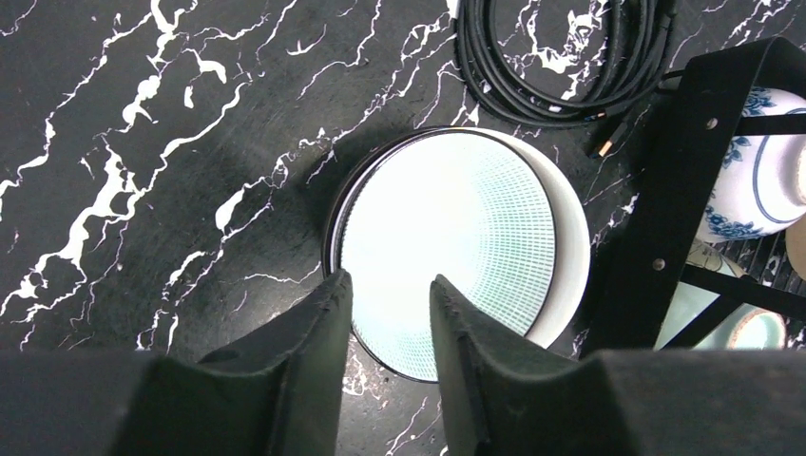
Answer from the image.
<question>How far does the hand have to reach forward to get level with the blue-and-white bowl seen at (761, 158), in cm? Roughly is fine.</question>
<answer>12 cm</answer>
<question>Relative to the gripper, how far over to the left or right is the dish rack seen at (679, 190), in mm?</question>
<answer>187 mm to the right</answer>
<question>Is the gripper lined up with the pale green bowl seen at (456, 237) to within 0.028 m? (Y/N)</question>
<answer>N</answer>
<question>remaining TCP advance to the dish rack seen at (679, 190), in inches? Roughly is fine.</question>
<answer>4 in</answer>
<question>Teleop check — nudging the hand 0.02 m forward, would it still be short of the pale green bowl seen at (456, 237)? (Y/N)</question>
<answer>Y</answer>
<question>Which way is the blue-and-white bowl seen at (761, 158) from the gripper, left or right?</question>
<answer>right</answer>
